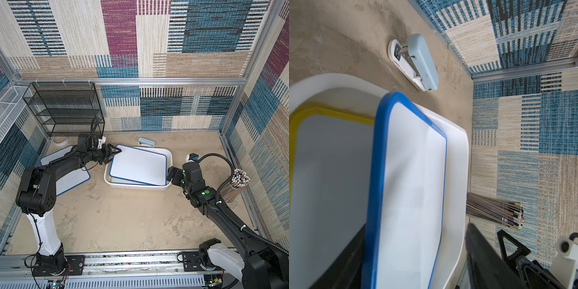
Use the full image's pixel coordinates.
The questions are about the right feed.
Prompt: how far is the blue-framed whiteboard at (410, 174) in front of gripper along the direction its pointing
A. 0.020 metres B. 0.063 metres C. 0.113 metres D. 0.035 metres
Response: D.

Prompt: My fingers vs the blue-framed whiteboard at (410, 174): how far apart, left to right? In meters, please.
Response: Left by 0.009 metres

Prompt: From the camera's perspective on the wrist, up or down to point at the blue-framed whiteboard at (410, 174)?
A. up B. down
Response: A.

